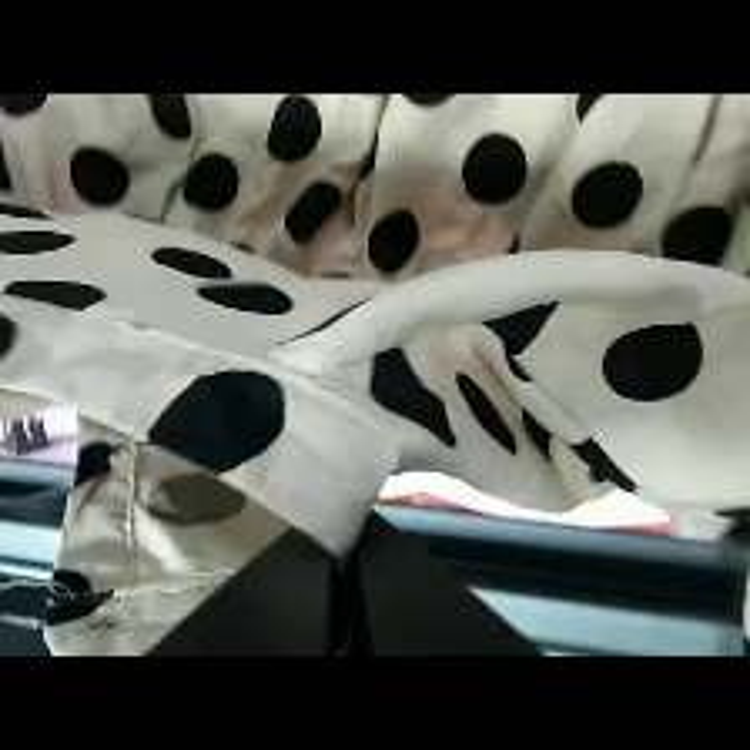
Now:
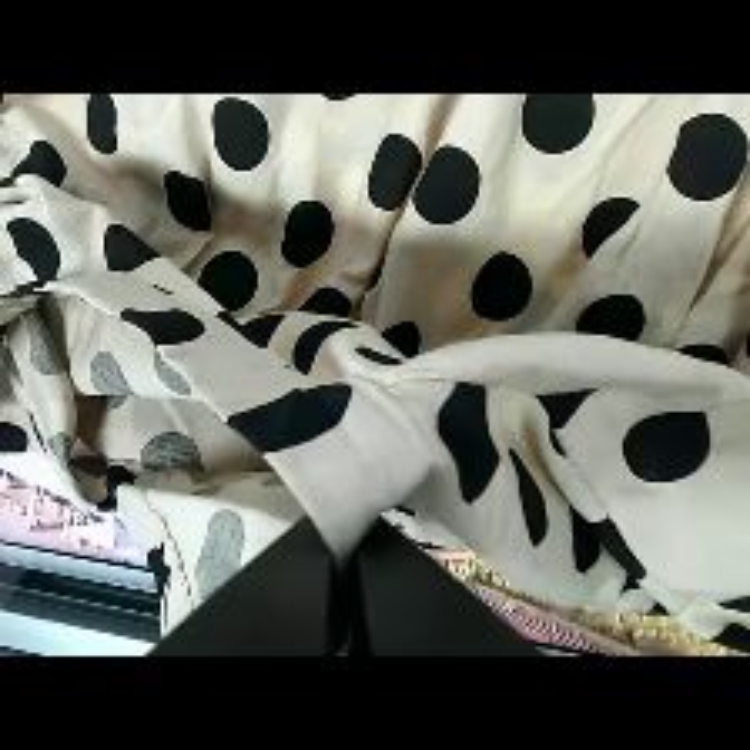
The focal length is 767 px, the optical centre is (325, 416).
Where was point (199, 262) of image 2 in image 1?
[187, 162]
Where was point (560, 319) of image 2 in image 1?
[560, 186]
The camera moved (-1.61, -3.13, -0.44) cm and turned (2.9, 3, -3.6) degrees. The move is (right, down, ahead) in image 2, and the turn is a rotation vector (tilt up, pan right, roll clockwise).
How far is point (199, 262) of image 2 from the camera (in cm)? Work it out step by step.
In image 1: (187, 162)
Lens distortion: small
Corrected for the turn = (187, 162) rotated by (-2.9, -3, 3.6) degrees = (163, 193)
Disparity in y = 193 - 262 = -69 px
Pixels from centre = 193 - 416 = -223 px
Depth = (focal length * move down - pixels from centre * move ahead) / disparity = (767 * (-3.13) - (-223) * (-0.44)) / (-69) = (-2400.71 - 98.12) / (-69) = -2498.83 / (-69) = 36.2 cm
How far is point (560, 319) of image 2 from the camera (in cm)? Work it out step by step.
In image 1: (560, 186)
Lens distortion: small
Corrected for the turn = (560, 186) rotated by (-2.9, -3, 3.6) degrees = (526, 244)
Disparity in y = 244 - 319 = -75 px
Pixels from centre = 244 - 416 = -172 px
Depth = (focal length * move down - pixels from centre * move ahead) / disparity = (767 * (-3.13) - (-172) * (-0.44)) / (-75) = (-2400.71 - 75.68) / (-75) = -2476.39 / (-75) = 33.0 cm
